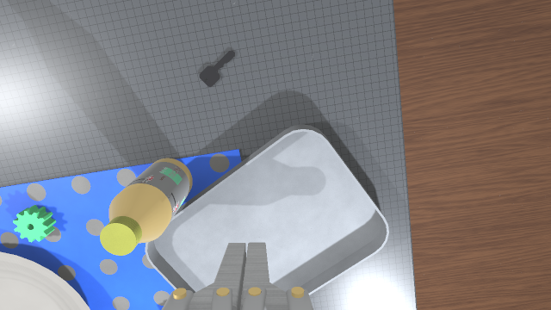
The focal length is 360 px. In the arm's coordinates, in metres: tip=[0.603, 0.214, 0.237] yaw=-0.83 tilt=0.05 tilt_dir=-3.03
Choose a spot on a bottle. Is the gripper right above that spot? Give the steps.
Bottle: at (145, 206)
Spot straight below the gripper: (268, 136)
Error right in the image ~ -0.105 m
Error up in the image ~ -0.037 m
Image right, in the arm's axes = (cos(yaw), sin(yaw)) = (cos(-0.83), sin(-0.83)) = (0.675, -0.738)
Image up, in the arm's axes = (-sin(yaw), cos(yaw)) = (0.738, 0.675)
Move = error right * image right + error up * image up = -0.105 * (0.675, -0.738) + (-0.037) * (0.738, 0.675) = (-0.098, 0.053) m
New position = tip + move = (0.603, 0.214) + (-0.098, 0.053) = (0.505, 0.267) m
Length of the move = sqrt((-0.098)**2 + 0.053**2) = 0.111 m
Lined up (within 0.02 m)? 0.111 >= 0.02, so no
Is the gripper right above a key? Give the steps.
Key: at (213, 71)
Spot straight below the gripper: (268, 136)
Error right in the image ~ -0.058 m
Error up in the image ~ 0.075 m
Image right, in the arm's axes = (cos(yaw), sin(yaw)) = (cos(-0.83), sin(-0.83)) = (0.675, -0.738)
Image up, in the arm's axes = (-sin(yaw), cos(yaw)) = (0.738, 0.675)
Move = error right * image right + error up * image up = -0.058 * (0.675, -0.738) + 0.075 * (0.738, 0.675) = (0.016, 0.093) m
New position = tip + move = (0.603, 0.214) + (0.016, 0.093) = (0.619, 0.307) m
Length of the move = sqrt(0.016**2 + 0.093**2) = 0.094 m
Lined up (within 0.02 m)? 0.094 >= 0.02, so no
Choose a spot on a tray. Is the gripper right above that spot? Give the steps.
Tray: at (278, 213)
Spot straight below the gripper: (268, 136)
Error right in the image ~ 0.012 m
Error up in the image ~ -0.095 m
Image right, in the arm's axes = (cos(yaw), sin(yaw)) = (cos(-0.83), sin(-0.83)) = (0.675, -0.738)
Image up, in the arm's axes = (-sin(yaw), cos(yaw)) = (0.738, 0.675)
Move = error right * image right + error up * image up = 0.012 * (0.675, -0.738) + (-0.095) * (0.738, 0.675) = (-0.062, -0.073) m
New position = tip + move = (0.603, 0.214) + (-0.062, -0.073) = (0.541, 0.141) m
Length of the move = sqrt((-0.062)**2 + (-0.073)**2) = 0.096 m
Lined up (within 0.02 m)? 0.096 >= 0.02, so no
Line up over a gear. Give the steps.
Gear: at (34, 223)
Spot straight below the gripper: (268, 136)
Error right in the image ~ -0.280 m
Error up in the image ~ -0.102 m
Image right, in the arm's axes = (cos(yaw), sin(yaw)) = (cos(-0.83), sin(-0.83)) = (0.675, -0.738)
Image up, in the arm's axes = (-sin(yaw), cos(yaw)) = (0.738, 0.675)
Move = error right * image right + error up * image up = -0.280 * (0.675, -0.738) + (-0.102) * (0.738, 0.675) = (-0.264, 0.138) m
New position = tip + move = (0.603, 0.214) + (-0.264, 0.138) = (0.339, 0.352) m
Length of the move = sqrt((-0.264)**2 + 0.138**2) = 0.298 m
Lined up before moving (within 0.02 m)? 0.298 >= 0.02, so no
